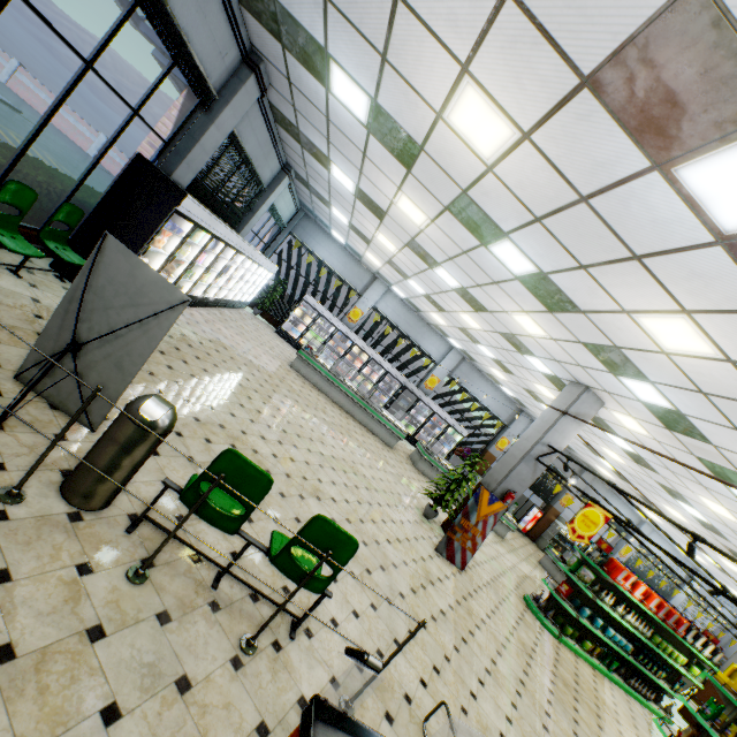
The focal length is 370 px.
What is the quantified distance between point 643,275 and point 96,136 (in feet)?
100

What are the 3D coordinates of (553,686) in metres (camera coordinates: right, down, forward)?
(3.17, 5.47, 6.33)

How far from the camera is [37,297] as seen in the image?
15.9 feet

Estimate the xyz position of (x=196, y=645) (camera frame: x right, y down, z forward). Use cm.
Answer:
(-121, 194, 258)

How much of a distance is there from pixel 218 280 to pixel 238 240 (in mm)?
1942

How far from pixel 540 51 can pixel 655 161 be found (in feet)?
4.18

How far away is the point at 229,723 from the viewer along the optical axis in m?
2.33

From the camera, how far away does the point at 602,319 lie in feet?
18.5

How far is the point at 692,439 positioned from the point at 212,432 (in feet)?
27.9

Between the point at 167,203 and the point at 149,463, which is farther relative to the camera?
the point at 167,203

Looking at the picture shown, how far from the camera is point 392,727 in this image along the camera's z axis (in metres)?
3.20

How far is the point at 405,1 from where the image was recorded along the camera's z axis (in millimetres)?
3420

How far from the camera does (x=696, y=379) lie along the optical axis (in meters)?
5.18

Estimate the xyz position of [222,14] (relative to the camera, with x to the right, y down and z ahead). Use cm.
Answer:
(-219, -532, 554)

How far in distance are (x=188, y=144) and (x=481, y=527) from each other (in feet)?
31.4

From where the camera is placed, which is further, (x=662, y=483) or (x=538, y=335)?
(x=662, y=483)

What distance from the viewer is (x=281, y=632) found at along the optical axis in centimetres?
319

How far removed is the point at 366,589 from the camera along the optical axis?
4703 mm

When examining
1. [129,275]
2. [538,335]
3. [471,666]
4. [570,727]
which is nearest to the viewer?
[129,275]

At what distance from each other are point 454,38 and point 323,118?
4214 mm

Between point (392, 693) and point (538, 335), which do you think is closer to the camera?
point (392, 693)

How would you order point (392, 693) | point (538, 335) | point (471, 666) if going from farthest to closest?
point (538, 335) → point (471, 666) → point (392, 693)

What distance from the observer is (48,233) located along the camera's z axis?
5203 millimetres
